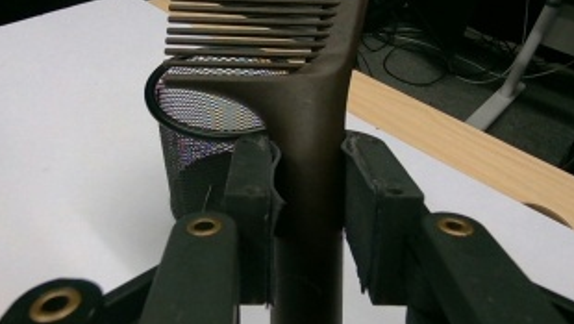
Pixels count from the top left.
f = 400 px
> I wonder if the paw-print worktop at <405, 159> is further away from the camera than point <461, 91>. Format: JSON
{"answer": null}
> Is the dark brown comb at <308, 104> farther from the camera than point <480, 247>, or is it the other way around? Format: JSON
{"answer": "dark brown comb at <308, 104>"}
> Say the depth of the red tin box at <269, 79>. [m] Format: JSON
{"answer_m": null}
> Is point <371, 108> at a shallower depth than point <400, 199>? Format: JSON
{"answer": false}
